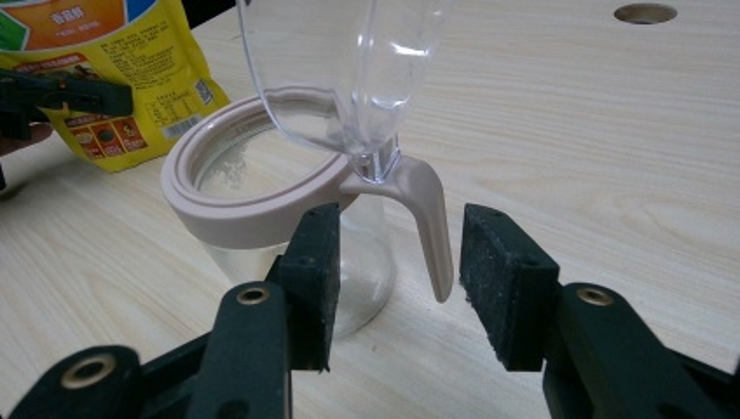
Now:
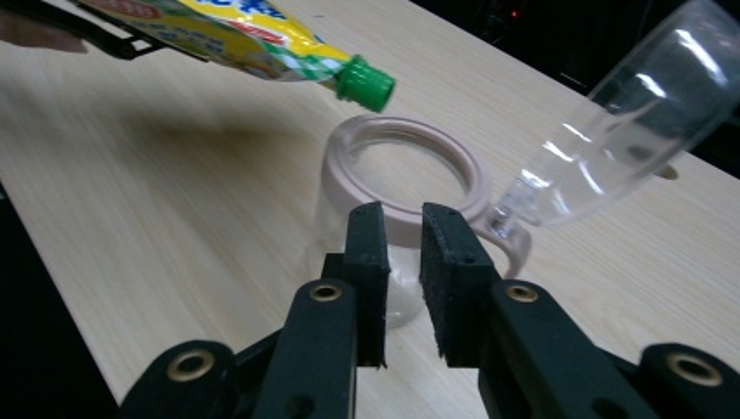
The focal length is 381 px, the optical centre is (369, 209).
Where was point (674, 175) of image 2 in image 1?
[673, 13]
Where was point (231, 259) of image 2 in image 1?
[175, 320]
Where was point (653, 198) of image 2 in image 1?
[651, 50]
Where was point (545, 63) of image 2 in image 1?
out of view
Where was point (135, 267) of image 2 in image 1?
hidden
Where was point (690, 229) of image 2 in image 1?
[710, 65]
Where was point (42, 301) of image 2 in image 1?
out of view
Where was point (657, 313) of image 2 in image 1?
[691, 182]
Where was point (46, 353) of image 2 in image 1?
out of view
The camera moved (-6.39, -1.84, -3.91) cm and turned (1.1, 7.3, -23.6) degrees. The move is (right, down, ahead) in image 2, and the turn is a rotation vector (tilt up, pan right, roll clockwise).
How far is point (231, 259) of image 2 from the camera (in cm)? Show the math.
Match in image 1: (175, 320)
Lens distortion: small
Corrected for the turn = (175, 320) rotated by (-1.1, -7.3, 23.6) degrees = (76, 232)
Parallax in x = 76 − 231 = -155 px
Pixels from centre = 76 − 369 = -293 px
Depth = (focal length × move right − pixels from centre × move ahead) / parallax = (381 × (-6.39) − (-293) × (-3.91)) / (-155) = (-2434.59 − 1145.63) / (-155) = -3580.22 / (-155) = 23.1 cm
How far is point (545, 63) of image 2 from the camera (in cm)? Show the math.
Match in image 1: out of view, so can't triangulate
Estimated depth ≈ 177.8 cm
